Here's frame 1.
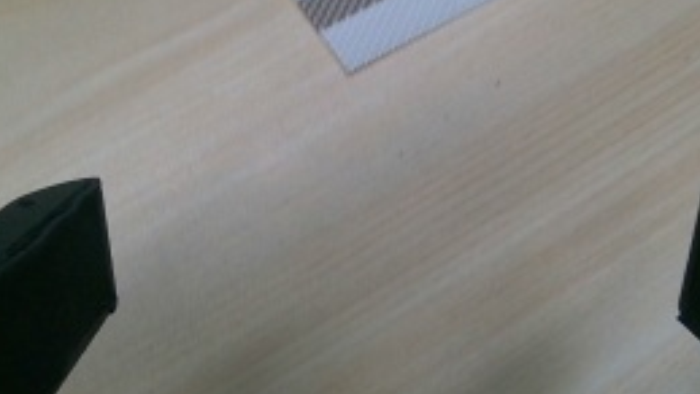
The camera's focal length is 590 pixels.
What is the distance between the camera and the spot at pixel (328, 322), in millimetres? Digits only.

126

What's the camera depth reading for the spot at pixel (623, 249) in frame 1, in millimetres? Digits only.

130

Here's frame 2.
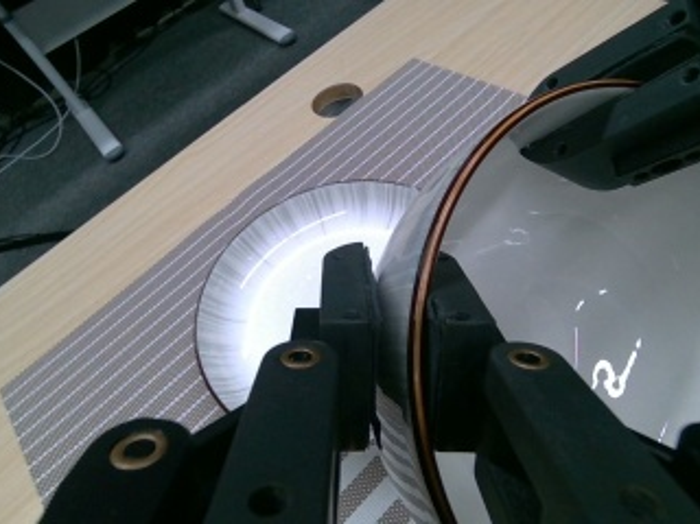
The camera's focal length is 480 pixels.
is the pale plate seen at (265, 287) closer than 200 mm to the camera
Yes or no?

No

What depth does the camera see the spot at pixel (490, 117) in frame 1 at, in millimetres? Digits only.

141

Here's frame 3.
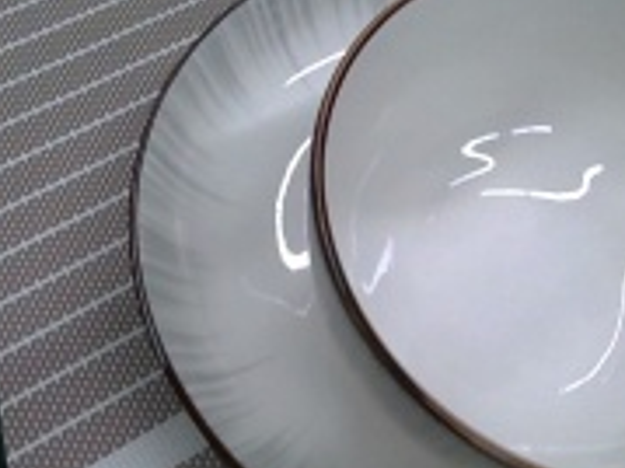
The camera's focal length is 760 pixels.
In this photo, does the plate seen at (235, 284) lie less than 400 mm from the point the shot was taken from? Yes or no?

Yes

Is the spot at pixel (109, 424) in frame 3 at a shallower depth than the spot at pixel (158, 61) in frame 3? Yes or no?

Yes

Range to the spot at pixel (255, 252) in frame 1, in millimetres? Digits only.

131

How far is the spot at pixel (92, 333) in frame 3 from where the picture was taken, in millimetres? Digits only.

198

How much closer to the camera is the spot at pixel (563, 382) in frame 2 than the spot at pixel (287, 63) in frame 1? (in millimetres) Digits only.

84

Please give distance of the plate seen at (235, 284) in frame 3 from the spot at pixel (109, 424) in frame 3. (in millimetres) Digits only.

48

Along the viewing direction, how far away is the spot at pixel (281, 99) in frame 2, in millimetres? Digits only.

470

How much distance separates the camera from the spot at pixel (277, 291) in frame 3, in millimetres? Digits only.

199

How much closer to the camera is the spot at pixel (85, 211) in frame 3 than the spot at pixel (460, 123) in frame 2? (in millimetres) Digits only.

174

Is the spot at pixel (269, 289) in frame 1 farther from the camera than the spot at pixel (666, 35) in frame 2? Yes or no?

Yes

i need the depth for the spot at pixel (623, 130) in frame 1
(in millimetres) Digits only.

139

